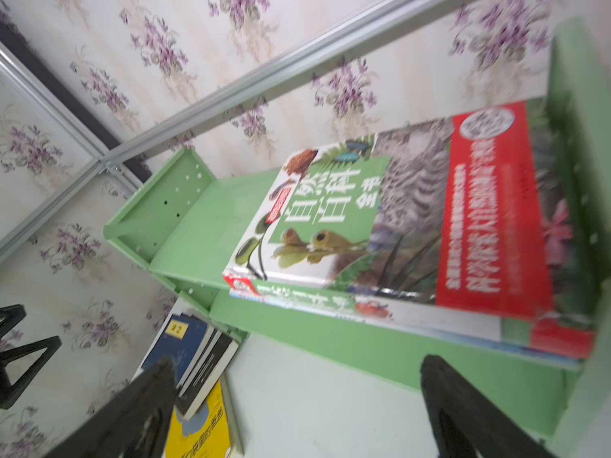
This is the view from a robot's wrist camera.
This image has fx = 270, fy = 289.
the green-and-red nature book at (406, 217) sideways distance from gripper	3 inches to the right
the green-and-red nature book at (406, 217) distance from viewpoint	8 inches
